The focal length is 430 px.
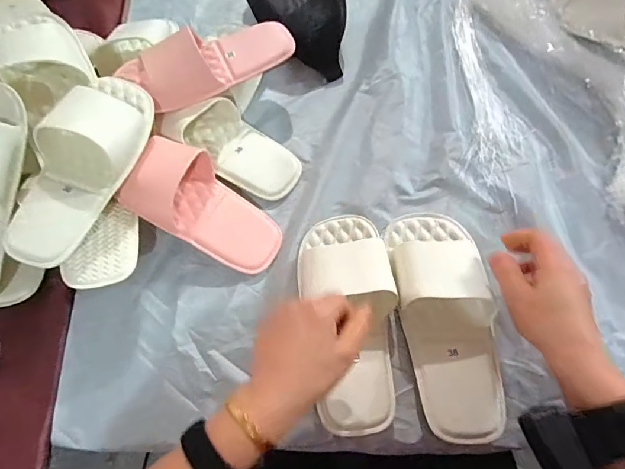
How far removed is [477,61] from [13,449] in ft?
2.440

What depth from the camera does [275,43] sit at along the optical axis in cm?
55.2

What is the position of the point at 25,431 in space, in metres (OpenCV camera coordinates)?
(-0.313, 0.215, 0.440)

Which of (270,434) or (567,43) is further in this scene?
(567,43)

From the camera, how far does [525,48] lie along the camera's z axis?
2.040 feet

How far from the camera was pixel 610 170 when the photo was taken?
1.794 feet

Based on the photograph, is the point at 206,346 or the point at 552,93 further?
the point at 552,93

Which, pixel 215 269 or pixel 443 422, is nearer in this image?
pixel 443 422

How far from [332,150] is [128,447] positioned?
1.360 ft

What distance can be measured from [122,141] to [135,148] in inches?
0.88

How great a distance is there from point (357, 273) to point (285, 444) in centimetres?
18.7

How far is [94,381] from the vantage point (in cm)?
44.2

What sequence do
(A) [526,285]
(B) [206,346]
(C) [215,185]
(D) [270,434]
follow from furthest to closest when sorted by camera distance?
(C) [215,185]
(B) [206,346]
(A) [526,285]
(D) [270,434]

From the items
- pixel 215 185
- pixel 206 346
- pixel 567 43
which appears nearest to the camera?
pixel 206 346

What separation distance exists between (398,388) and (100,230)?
359 mm

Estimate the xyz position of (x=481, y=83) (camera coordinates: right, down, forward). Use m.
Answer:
(0.226, -0.203, 0.602)

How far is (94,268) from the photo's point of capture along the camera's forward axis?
1.394 ft

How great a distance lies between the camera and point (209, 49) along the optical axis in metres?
0.552

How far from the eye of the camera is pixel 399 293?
0.449 meters

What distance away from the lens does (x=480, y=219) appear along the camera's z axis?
52.8cm

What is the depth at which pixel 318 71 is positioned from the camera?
2.029 ft

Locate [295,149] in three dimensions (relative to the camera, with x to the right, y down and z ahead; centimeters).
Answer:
(-2.4, -11.1, 56.8)

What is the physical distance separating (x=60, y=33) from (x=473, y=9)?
0.564m
